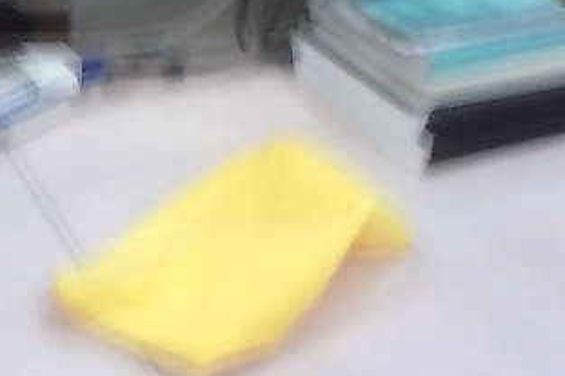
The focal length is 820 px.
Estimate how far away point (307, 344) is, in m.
0.526
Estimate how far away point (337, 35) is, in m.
0.831
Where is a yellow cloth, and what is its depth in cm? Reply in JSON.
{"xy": [204, 286], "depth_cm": 51.2}
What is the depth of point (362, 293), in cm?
57.5
